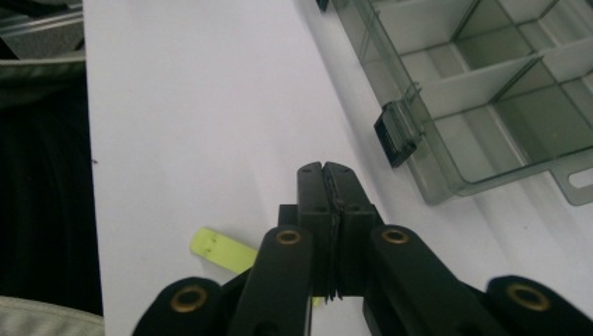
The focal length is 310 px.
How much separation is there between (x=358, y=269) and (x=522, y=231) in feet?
0.422

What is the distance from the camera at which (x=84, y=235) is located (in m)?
0.193

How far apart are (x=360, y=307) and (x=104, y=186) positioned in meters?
0.146

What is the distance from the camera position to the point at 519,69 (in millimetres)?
147

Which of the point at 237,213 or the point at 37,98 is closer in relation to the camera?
the point at 237,213

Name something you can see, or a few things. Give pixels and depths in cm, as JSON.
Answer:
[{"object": "strip", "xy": [220, 249], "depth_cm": 14.5}]

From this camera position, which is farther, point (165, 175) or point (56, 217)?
point (56, 217)

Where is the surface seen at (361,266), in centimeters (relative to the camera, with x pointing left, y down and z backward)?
(-1.6, 2.4, -7.4)

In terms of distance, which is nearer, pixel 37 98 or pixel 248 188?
pixel 248 188

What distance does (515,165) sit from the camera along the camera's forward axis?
165 mm

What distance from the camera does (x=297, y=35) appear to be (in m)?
0.199

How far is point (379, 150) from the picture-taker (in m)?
0.170

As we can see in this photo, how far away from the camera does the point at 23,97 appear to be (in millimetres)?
254

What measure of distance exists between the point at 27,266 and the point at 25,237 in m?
0.017

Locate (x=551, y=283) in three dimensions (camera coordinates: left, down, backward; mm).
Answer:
(-124, 56, -146)

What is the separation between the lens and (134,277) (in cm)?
14.7

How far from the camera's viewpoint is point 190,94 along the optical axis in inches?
7.22

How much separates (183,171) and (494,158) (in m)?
0.171
